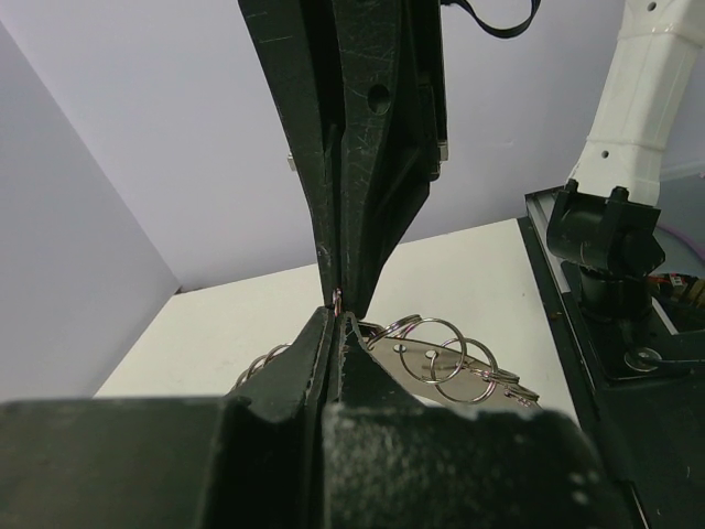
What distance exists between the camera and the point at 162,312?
2.863 feet

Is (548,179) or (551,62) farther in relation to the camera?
(548,179)

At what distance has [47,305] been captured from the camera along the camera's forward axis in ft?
2.224

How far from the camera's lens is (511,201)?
73.3cm

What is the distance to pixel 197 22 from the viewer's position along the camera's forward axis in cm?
64.8

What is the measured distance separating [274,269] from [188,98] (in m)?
0.356

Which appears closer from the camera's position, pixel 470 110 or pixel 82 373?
pixel 470 110

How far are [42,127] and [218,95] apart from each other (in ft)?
1.001

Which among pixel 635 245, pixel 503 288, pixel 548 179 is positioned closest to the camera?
pixel 635 245

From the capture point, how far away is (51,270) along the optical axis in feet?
2.269

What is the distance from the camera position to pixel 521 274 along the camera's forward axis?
1.898ft

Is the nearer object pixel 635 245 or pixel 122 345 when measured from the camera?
pixel 635 245

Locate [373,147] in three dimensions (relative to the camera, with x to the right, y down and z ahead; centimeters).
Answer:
(0.8, -4.3, 15.3)

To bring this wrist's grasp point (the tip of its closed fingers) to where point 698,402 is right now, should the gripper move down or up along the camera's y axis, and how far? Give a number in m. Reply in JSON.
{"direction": "down", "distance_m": 0.095}

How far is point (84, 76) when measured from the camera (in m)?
0.723

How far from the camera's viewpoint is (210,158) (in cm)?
77.5

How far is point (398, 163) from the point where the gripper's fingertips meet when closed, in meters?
0.071

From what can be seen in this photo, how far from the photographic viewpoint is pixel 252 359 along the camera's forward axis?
63.6cm

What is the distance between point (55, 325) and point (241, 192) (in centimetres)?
37.6

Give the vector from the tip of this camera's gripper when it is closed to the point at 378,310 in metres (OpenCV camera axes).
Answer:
(0.046, 0.042, 0.479)

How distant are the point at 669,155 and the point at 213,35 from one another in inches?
27.89

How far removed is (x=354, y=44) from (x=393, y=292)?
521 mm

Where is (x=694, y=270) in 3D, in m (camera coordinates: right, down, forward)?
(0.389, 0.001, 0.483)

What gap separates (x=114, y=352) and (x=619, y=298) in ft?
2.589

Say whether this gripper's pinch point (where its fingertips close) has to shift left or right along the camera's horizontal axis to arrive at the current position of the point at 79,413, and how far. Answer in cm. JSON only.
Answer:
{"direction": "left", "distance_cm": 1.6}

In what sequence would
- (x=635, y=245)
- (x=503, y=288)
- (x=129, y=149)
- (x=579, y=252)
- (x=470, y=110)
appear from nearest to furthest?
(x=635, y=245)
(x=579, y=252)
(x=503, y=288)
(x=470, y=110)
(x=129, y=149)

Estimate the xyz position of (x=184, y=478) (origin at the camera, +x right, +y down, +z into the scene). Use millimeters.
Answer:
(-12, 15, 31)
